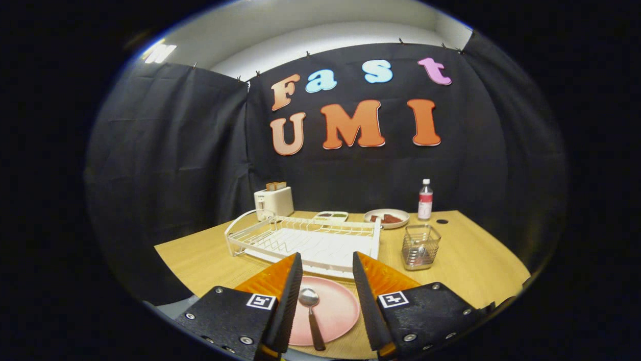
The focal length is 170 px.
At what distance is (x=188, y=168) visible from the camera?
78.6cm

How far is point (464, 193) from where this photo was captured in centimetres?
60.7

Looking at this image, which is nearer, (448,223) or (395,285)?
(395,285)

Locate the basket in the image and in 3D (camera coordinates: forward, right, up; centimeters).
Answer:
[421, 245], at (25.7, 19.5, -14.4)

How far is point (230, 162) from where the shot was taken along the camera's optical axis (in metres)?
1.051

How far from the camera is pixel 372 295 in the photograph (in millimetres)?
70

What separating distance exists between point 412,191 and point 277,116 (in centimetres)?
98.4

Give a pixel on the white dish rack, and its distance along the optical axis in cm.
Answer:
(304,240), 49.2 cm

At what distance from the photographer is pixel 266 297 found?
64 millimetres

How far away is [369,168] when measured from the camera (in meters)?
0.818

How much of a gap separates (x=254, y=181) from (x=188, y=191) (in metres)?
0.502

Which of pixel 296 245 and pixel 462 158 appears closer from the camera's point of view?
pixel 296 245

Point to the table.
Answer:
(468,261)

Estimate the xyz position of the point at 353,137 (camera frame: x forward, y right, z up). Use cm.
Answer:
(83.6, 17.3, 26.1)

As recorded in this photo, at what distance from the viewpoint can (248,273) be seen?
12.17 inches

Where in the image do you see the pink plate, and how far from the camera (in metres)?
(334, 311), 0.182 metres

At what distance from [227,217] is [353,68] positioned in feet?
4.482

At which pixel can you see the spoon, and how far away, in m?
(310,302), 0.202 m

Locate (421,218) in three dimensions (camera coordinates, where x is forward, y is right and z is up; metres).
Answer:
(0.556, 0.396, -0.168)

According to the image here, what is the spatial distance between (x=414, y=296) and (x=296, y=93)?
1.187m

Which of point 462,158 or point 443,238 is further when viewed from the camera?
point 462,158

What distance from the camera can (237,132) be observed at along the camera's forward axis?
109.4 cm
